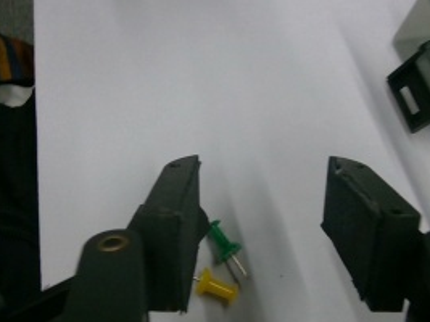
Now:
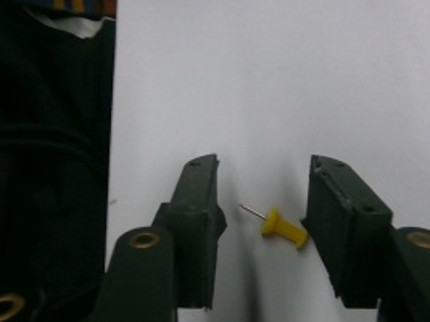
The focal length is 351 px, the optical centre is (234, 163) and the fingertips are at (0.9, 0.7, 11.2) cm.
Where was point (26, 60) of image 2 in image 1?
out of view
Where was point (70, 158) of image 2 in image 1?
[7, 237]
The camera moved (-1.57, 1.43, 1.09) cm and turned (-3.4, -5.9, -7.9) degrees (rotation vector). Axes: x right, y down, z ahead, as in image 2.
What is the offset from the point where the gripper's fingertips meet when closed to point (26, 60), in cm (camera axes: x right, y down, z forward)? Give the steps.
Match in image 1: out of view, so can't triangulate
Estimated depth ≈ 19.3 cm
Right of the camera = (x - centre x) × depth / focal length = (26 - 234) × 19.3 / 351 = -11.4 cm
Down from the camera = (y - centre y) × depth / focal length = (60 - 163) × 19.3 / 351 = -5.7 cm
From the fingertips = (right, down, depth) - fingertips = (-11.4, -5.7, 19.3) - (0.9, 0.7, 11.2) = (-12.3, -6.4, 8.1) cm
If I closed now, would that point be between the fingertips? no
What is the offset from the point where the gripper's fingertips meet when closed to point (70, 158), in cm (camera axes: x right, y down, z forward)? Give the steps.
Match in image 1: (7, 237)
Lens distortion: small
Corrected for the turn = (7, 237) rotated by (3.4, 5.9, 7.9) degrees = (51, 185)
Disparity in y = 185 - 158 = 27 px
Pixels from centre = 185 - 163 = 22 px
Depth = (focal length × move down - pixels from centre × move ahead) / disparity = (351 × 1.43 - 22 × 1.09) / 27 = (501.93 - 23.98) / 27 = 477.95 / 27 = 17.7 cm
Right of the camera = (x - centre x) × depth / focal length = (70 - 234) × 17.7 / 351 = -8.3 cm
Down from the camera = (y - centre y) × depth / focal length = (158 - 163) × 17.7 / 351 = -0.3 cm
From the fingertips = (right, down, depth) - fingertips = (-8.3, -0.3, 17.7) - (0.9, 0.7, 11.2) = (-9.2, -1.0, 6.5) cm
If I closed now, would that point be between the fingertips? no
